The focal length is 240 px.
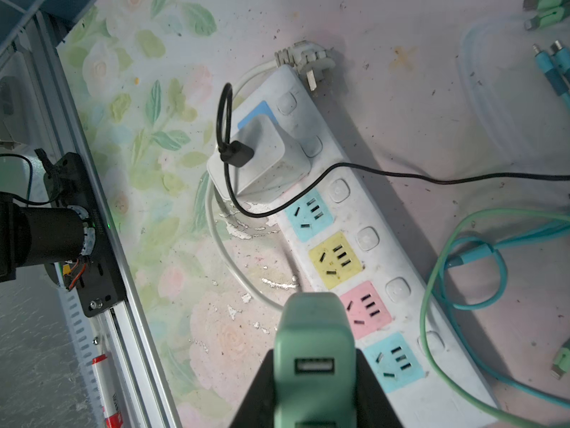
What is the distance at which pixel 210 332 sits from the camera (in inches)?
10.90

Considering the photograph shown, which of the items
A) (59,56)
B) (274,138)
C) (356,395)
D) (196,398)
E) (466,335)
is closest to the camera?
(356,395)

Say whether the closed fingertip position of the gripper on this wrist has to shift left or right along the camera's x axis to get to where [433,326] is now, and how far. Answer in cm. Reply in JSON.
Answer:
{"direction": "right", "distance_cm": 9.7}

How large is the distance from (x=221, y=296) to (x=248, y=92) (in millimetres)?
206

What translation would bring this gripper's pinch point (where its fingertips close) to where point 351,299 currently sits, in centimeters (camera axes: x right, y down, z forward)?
(4.4, 1.0, 9.3)

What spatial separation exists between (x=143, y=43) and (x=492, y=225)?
1.359 ft

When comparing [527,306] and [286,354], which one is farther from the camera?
[527,306]

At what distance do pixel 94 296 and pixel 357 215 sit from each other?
352 mm

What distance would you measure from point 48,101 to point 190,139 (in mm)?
256

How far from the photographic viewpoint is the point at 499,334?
0.167 metres

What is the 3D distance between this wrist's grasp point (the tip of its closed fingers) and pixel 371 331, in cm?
10.8

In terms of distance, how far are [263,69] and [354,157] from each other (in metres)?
0.122

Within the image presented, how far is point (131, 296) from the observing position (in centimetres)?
32.5

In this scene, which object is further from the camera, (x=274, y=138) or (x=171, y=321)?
(x=171, y=321)

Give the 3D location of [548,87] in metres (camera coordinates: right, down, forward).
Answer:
(0.193, -0.087, 0.159)

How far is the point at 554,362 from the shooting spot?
149 millimetres

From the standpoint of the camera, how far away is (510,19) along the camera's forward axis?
16.9 cm

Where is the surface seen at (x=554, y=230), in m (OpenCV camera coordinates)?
(0.190, 0.011, 0.148)

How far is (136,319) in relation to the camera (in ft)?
1.055

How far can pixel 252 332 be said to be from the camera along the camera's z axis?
0.255 meters

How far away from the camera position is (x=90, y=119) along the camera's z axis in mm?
359

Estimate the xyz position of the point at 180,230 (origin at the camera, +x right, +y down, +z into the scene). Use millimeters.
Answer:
(-119, 19, 295)

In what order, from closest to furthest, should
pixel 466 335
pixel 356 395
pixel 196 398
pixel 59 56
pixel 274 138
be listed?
pixel 356 395, pixel 274 138, pixel 466 335, pixel 196 398, pixel 59 56

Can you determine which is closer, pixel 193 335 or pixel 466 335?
pixel 466 335

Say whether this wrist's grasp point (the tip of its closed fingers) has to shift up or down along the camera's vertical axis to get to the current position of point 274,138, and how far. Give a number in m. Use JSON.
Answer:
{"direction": "up", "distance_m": 0.097}

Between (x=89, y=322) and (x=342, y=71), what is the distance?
429 mm

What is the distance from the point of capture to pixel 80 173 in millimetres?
351
